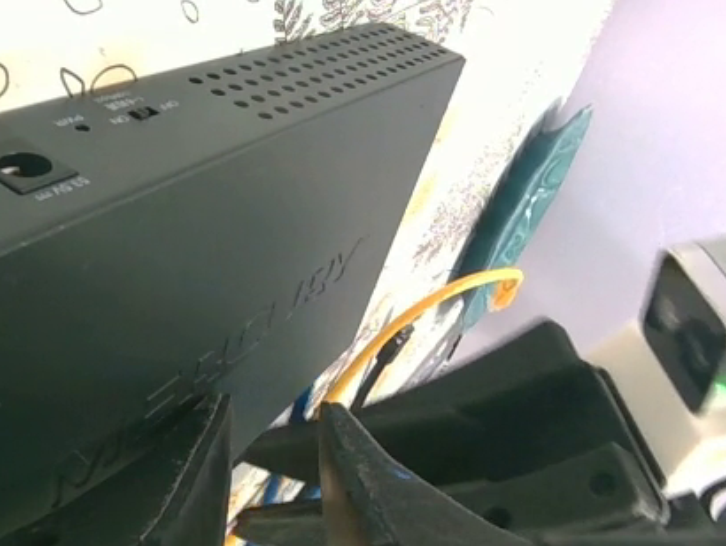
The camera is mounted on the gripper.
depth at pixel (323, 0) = 0.157 m
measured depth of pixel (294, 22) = 0.151 m
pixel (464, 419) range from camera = 0.242 m
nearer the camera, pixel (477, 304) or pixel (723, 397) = pixel (723, 397)
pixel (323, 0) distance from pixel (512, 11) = 0.173 m
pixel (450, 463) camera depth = 0.255 m
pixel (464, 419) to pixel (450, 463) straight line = 0.023 m
